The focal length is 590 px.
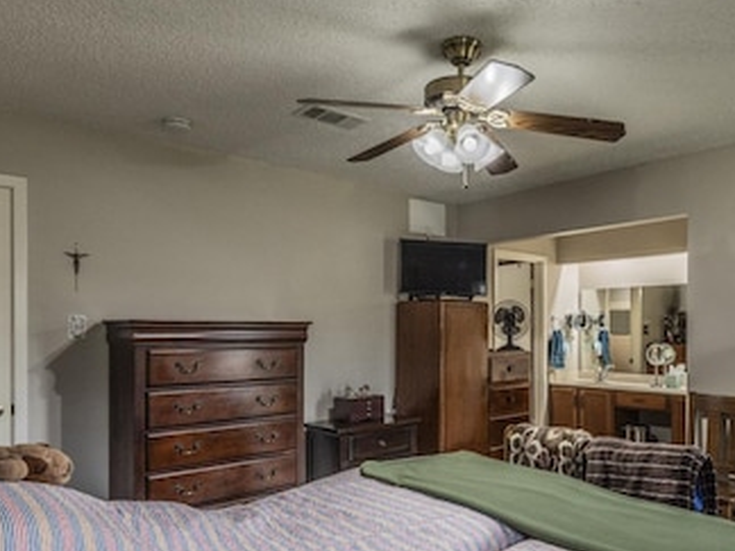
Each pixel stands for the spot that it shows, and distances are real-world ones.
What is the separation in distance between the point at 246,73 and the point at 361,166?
151cm

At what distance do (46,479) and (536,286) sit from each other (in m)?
4.63

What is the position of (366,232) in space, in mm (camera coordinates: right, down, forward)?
(29, -310, 4731)

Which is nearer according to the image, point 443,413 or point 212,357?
point 212,357

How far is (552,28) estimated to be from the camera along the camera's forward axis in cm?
224

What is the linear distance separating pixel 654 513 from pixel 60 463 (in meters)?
1.70

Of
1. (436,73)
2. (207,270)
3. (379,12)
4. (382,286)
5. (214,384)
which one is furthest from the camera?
(382,286)

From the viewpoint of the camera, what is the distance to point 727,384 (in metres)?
3.26

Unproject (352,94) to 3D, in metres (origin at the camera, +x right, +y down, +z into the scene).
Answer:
(-0.04, -0.84, 2.98)

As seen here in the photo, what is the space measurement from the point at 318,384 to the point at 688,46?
316 centimetres

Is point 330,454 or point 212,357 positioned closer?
point 212,357

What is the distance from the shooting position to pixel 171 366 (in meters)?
3.26

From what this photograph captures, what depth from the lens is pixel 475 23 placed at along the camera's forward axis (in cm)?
226

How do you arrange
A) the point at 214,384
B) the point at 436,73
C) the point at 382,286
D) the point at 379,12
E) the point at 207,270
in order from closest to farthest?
the point at 379,12 → the point at 436,73 → the point at 214,384 → the point at 207,270 → the point at 382,286

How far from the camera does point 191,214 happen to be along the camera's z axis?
3999 mm

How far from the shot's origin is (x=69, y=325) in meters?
3.55

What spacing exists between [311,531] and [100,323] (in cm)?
248

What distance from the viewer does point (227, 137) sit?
3.76 metres

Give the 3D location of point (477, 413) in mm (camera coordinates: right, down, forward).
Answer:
(904, 1128, 4601)

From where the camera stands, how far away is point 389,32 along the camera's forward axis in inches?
93.6

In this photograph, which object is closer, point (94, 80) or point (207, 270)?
point (94, 80)

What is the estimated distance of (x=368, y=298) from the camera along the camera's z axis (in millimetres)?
4726

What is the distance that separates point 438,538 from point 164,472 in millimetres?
2107
